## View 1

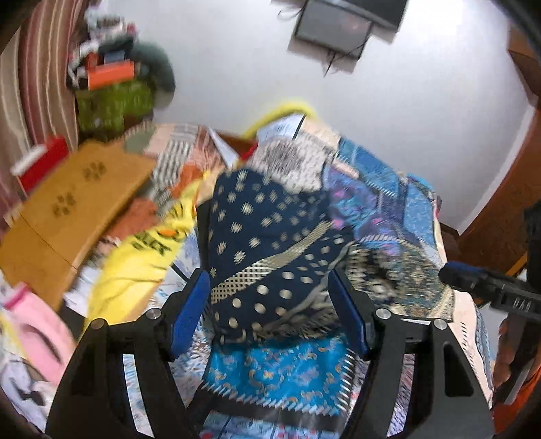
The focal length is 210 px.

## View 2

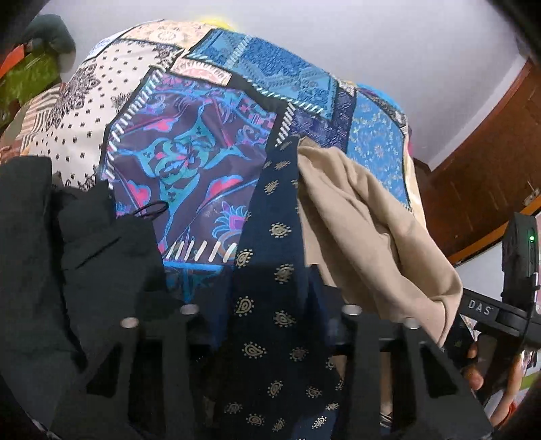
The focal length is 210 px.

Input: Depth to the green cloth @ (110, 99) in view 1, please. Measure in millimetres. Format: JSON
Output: {"estimate_mm": 768}
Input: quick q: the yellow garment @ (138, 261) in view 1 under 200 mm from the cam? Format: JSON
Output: {"estimate": false}
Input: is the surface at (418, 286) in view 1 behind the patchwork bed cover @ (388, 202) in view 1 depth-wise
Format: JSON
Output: {"estimate": false}
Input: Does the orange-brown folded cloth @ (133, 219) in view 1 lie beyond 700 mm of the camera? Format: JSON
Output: {"estimate": false}
